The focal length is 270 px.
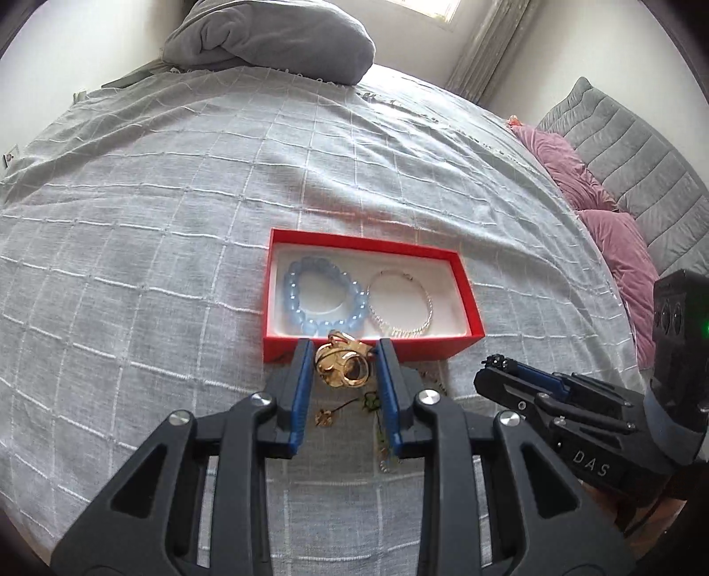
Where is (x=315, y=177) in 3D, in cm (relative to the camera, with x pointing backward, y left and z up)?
(-33.3, 3.6, 13.1)

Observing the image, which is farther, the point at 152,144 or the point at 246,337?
the point at 152,144

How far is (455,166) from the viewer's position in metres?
0.527

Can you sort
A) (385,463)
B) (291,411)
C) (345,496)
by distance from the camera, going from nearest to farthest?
(291,411)
(345,496)
(385,463)

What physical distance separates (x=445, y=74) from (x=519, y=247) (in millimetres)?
2291

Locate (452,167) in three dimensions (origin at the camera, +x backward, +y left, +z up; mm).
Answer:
(-514, -231, 239)

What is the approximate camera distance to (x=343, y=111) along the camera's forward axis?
50.0 cm

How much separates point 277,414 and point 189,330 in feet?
0.539

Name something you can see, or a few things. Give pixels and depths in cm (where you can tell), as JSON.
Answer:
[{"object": "blue bead bracelet", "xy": [325, 305]}, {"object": "grey quilted headboard", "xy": [638, 146]}, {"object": "silver bracelet", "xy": [401, 308]}, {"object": "red box", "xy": [469, 305], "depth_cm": 23.1}, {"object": "grey pillow", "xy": [270, 39]}, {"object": "gold ring", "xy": [341, 365]}]

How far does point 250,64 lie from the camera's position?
518 mm

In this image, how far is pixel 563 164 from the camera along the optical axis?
88.7cm

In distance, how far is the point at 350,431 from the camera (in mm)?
193

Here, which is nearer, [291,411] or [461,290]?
[291,411]

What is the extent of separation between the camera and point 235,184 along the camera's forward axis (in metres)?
0.303

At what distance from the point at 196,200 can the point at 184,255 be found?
80 mm

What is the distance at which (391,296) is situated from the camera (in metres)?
0.228

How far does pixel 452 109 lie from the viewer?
2.925ft

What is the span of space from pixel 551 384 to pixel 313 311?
17.7 cm
